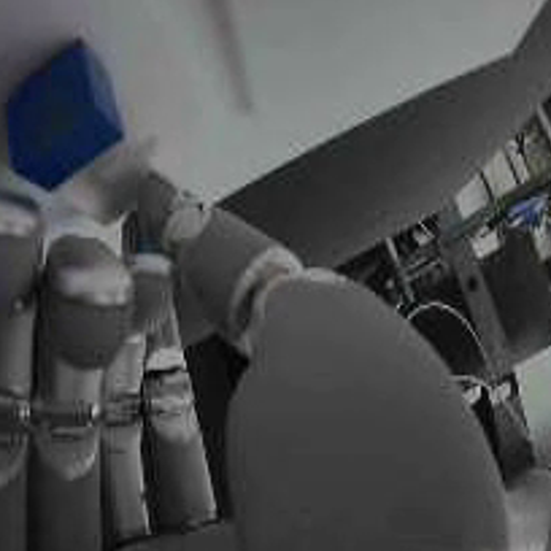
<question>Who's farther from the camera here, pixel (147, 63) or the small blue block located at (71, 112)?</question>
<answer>pixel (147, 63)</answer>
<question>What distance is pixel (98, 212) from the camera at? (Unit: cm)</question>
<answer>12.2 cm</answer>
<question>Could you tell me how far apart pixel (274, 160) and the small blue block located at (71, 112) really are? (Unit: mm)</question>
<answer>118 mm</answer>
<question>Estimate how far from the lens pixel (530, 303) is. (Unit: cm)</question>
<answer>100.2 cm</answer>
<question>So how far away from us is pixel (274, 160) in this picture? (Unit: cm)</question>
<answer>16.9 cm</answer>
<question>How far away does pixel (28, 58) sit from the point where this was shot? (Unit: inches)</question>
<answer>2.3 in</answer>
